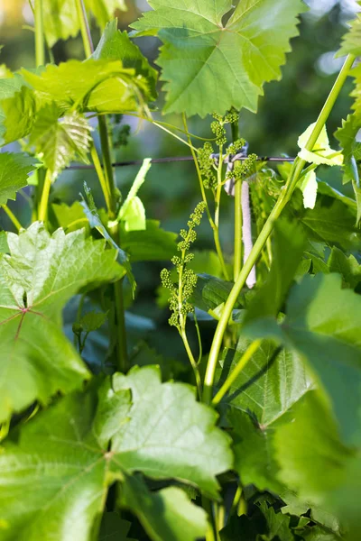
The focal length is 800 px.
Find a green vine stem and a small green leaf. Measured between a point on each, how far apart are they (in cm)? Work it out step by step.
Green vine stem: at (268, 231), depth ≈ 61.8 cm
Small green leaf: at (170, 433), depth ≈ 55.3 cm
Difference in the image plane ≈ 16.2 cm
Depth difference = 61.8 - 55.3 = 6.5 cm
Straight-line distance = √(difference in the image plane² + depth difference²) = √(16.2² + 6.5²) = 17.5 cm
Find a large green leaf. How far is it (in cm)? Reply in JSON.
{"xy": [260, 406], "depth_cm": 61.7}
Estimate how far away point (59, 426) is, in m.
0.557
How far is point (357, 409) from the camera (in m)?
0.479
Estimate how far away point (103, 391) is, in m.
0.578
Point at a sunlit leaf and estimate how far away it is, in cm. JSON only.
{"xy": [60, 138], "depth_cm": 57.7}
